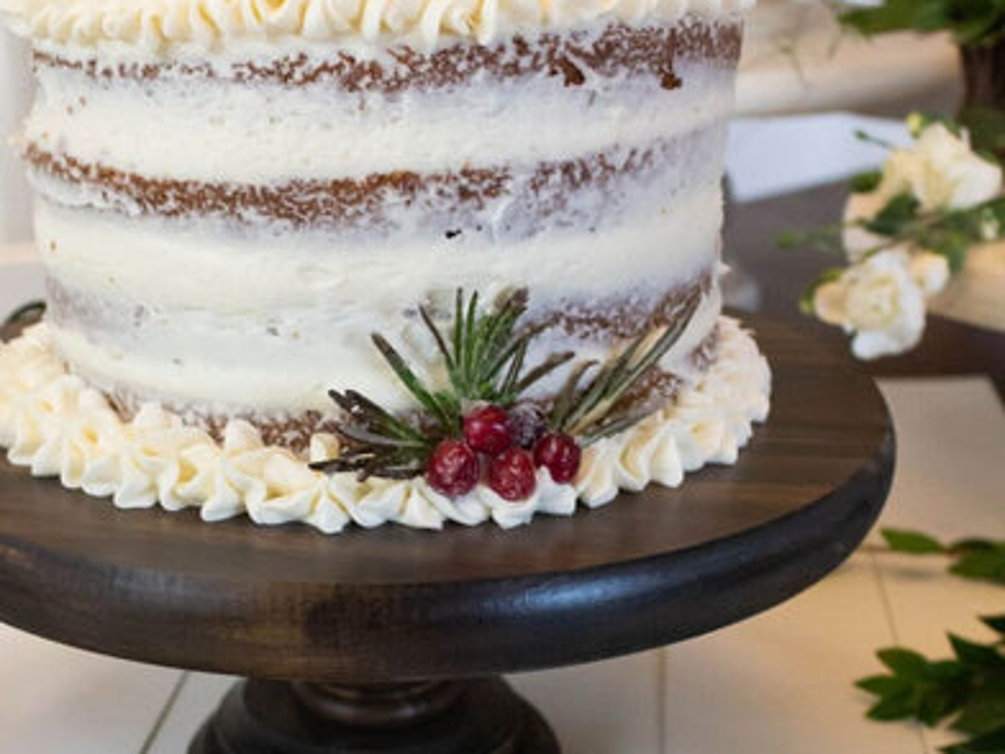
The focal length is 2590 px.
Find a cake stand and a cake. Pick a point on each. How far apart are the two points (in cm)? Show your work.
Cake stand: at (380, 611), depth ≈ 72.7 cm
Cake: at (378, 219), depth ≈ 77.6 cm
Offset across the image ≈ 11.4 cm
Depth offset = 77.6 − 72.7 = 4.9 cm
Straight-line distance = √(offset across the image² + depth offset²) = √(11.4² + 4.9²) = 12.4 cm
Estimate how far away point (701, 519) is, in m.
0.775
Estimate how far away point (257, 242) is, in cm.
78.6
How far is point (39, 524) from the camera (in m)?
0.781
